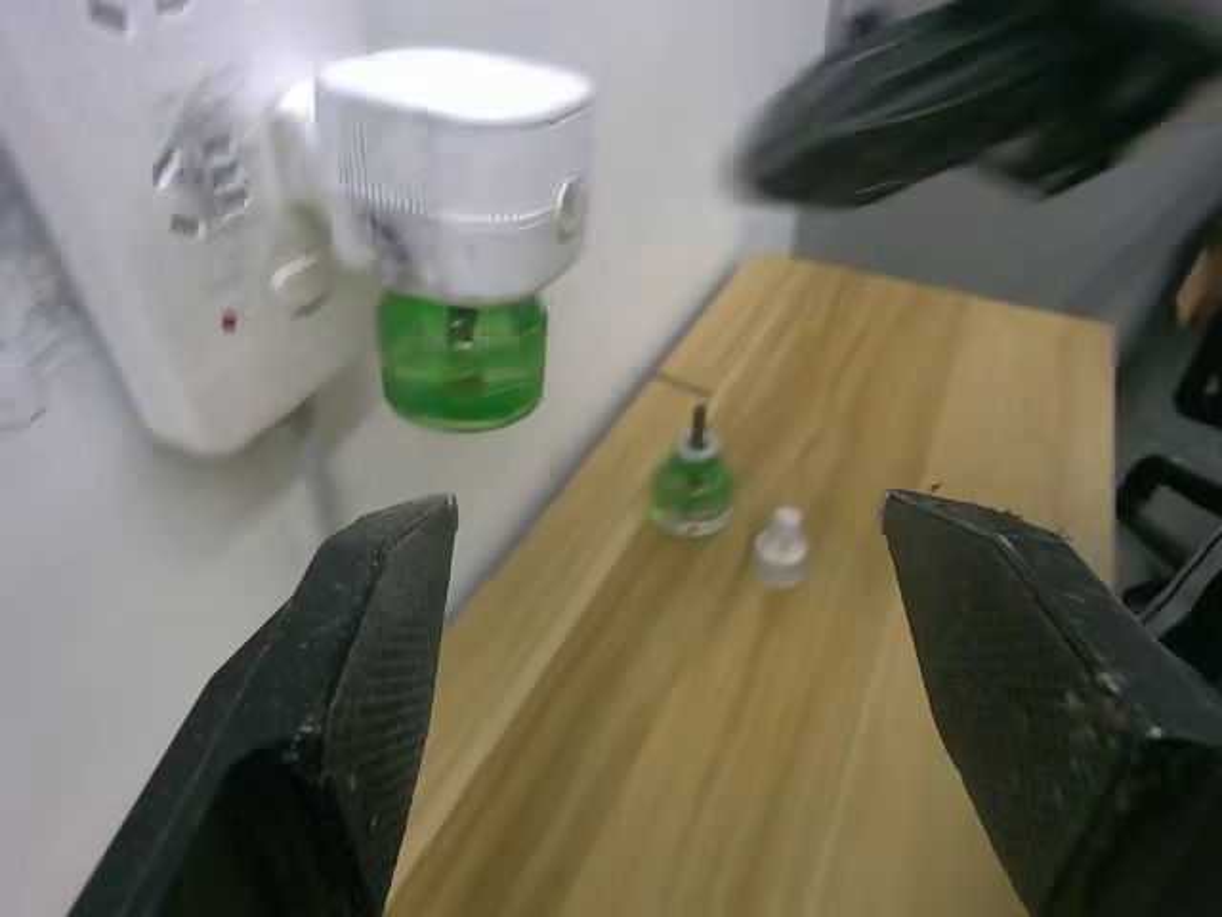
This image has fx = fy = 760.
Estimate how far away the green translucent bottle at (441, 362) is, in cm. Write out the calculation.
Actual size: about 4.0 cm
Edge pixels: (382, 360), (545, 366)
Apparent size = sqrt((545 - 382)^2 + (366 - 360)^2) = 163 px
Depth = focal length * actual size / apparent size = 760 * 4.0 / 163 = 18.7 cm
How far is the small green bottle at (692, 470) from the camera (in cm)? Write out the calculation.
Actual size: about 3.8 cm
Edge pixels: (659, 468), (730, 474)
Apparent size = sqrt((730 - 659)^2 + (474 - 468)^2) = 71 px
Depth = focal length * actual size / apparent size = 760 * 3.8 / 71 = 40.7 cm
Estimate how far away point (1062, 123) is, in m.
0.153
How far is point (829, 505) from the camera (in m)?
0.433
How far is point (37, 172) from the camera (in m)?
0.140
